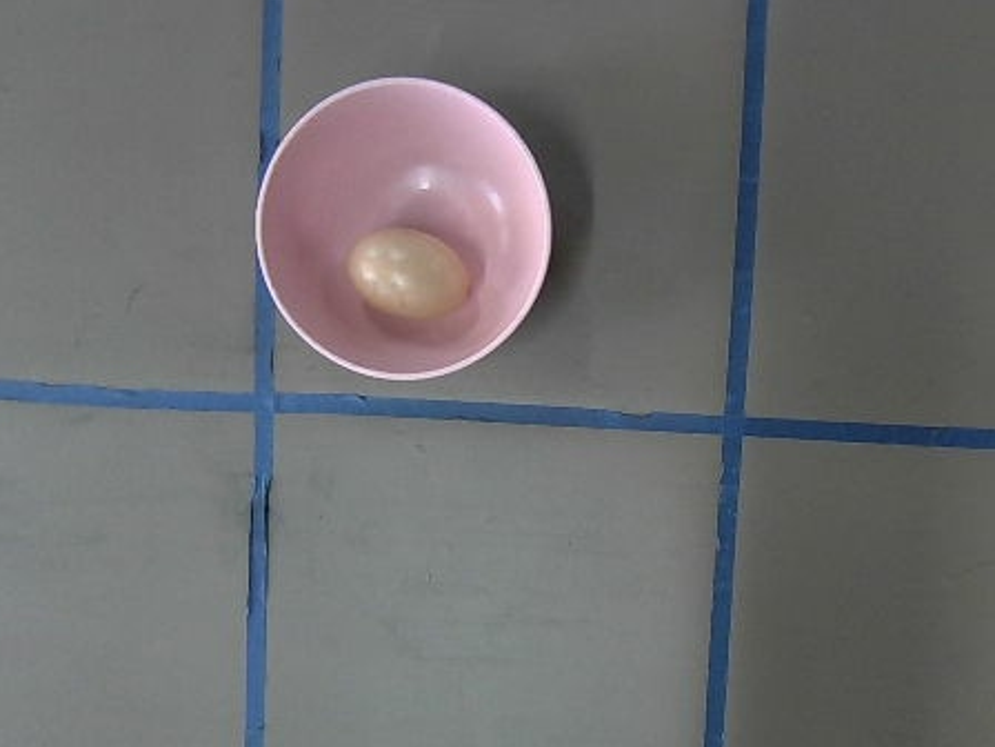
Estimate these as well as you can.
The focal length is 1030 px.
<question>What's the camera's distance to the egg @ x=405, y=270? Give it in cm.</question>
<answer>About 48.2 cm.</answer>
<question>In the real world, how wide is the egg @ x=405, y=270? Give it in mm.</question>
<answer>roughly 40 mm</answer>
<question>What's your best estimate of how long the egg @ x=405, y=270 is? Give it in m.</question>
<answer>0.059 m or so.</answer>
